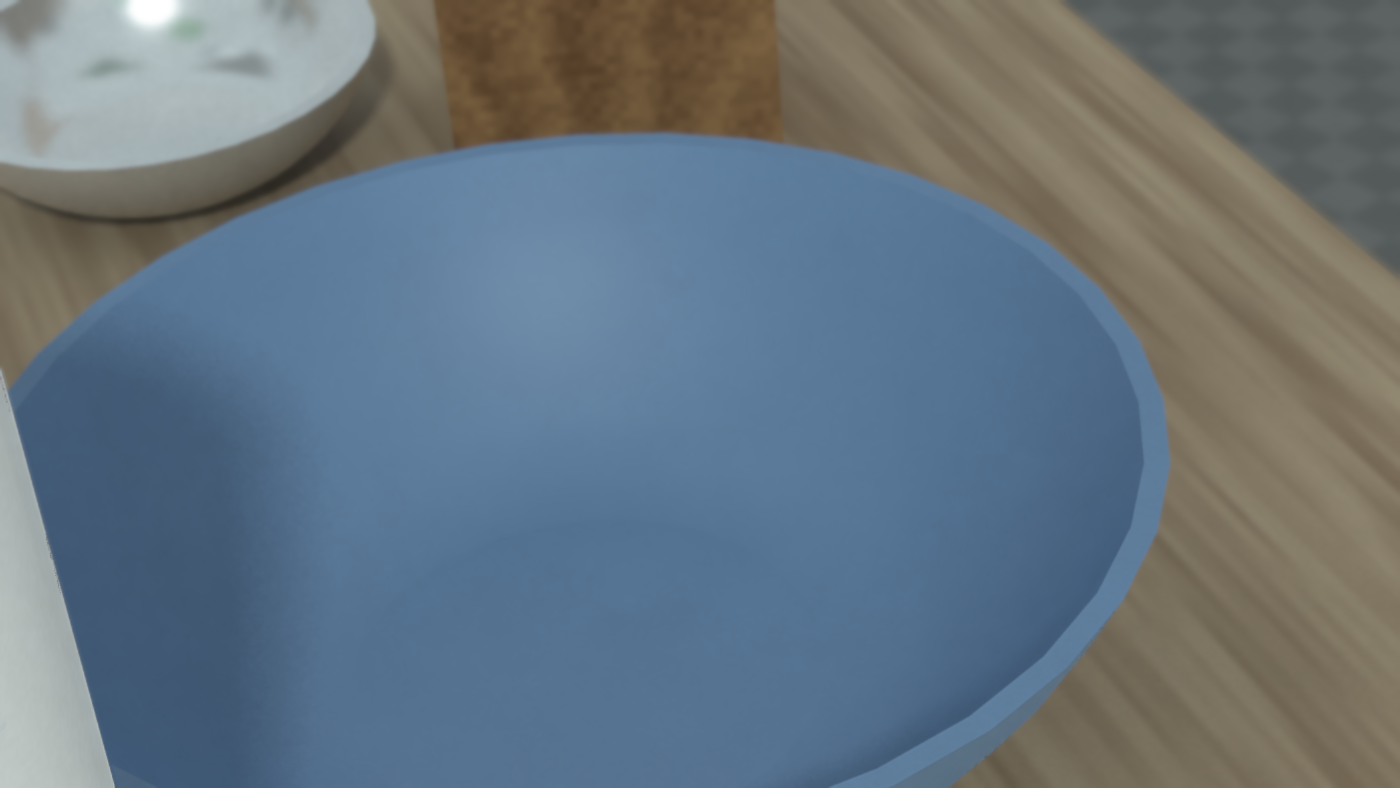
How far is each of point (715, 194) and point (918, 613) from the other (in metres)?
0.07

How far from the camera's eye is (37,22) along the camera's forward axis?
47.6 centimetres

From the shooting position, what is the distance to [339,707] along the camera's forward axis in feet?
1.11

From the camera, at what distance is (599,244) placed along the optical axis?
379 millimetres

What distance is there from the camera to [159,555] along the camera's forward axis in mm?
344

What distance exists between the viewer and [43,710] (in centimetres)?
20.9

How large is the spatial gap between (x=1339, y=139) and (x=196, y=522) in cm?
141.0

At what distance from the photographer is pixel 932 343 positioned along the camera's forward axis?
1.178 feet

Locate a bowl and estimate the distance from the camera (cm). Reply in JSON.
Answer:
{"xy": [169, 97], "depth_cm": 47.7}

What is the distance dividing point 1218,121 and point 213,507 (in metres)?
1.41

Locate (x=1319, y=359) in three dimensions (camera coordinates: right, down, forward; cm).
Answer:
(9.2, -0.5, 39.3)

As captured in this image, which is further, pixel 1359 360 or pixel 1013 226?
pixel 1359 360

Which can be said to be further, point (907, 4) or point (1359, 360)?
point (907, 4)

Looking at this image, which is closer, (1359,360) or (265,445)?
(265,445)

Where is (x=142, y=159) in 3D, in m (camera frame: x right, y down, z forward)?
(-0.089, -0.038, 0.424)

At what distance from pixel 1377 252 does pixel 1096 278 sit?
119.7 centimetres

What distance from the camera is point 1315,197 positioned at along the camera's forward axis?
1.61 metres

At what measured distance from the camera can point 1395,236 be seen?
1.57m
